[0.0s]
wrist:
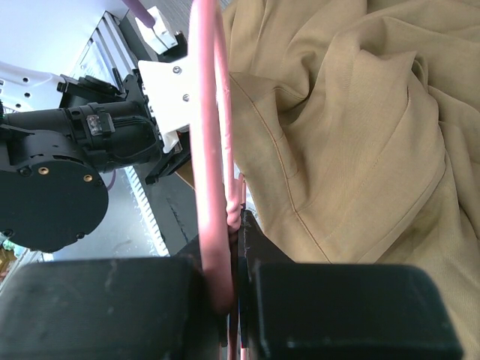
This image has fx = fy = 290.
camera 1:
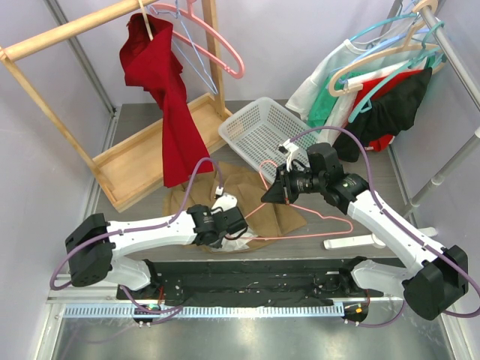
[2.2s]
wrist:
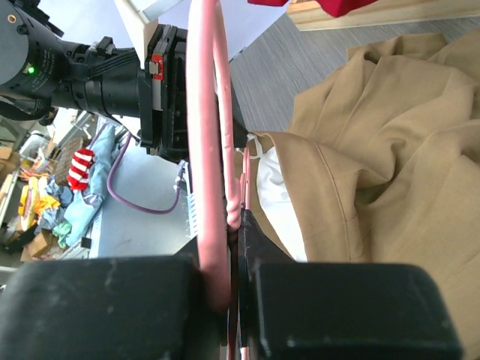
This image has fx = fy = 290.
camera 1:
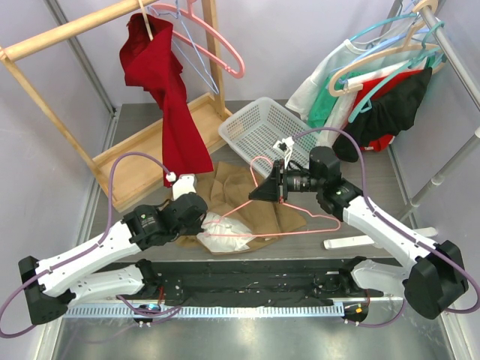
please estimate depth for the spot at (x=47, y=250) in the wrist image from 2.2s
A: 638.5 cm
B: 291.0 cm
B
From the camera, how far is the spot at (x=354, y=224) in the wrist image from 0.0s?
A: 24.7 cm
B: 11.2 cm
A
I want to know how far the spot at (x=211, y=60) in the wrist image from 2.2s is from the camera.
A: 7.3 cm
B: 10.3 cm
A
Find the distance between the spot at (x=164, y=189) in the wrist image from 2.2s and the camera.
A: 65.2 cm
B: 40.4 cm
A
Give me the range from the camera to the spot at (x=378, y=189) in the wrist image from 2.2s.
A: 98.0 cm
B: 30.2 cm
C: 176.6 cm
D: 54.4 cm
B
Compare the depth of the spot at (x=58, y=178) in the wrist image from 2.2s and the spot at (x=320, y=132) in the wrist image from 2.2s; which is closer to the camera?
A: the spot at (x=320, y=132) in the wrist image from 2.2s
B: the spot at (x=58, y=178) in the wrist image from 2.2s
A
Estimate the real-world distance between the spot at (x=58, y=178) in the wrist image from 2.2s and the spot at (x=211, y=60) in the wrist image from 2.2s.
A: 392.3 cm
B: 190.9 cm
B
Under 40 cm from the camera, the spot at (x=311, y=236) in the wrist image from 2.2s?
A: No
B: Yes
B
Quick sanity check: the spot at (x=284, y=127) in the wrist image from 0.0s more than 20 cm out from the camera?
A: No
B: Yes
B
